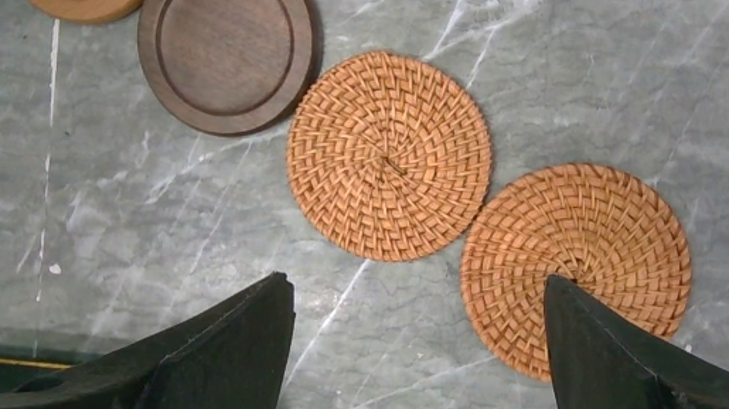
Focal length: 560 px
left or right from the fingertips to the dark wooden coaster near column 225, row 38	left
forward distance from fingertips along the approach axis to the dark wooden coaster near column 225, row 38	0.15 m
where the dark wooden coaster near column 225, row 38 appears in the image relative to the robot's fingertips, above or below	above
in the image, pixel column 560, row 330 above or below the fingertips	below
